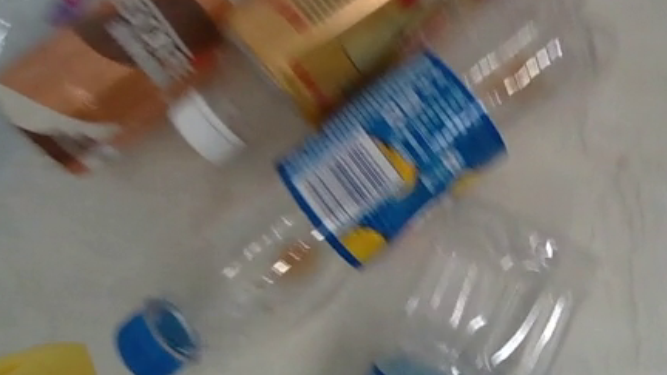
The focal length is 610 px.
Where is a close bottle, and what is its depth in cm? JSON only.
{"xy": [428, 124], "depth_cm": 22.7}
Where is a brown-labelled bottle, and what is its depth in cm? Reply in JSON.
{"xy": [102, 81], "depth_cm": 25.0}
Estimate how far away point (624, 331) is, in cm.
25.8
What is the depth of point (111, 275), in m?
0.292
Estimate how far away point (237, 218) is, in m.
0.290
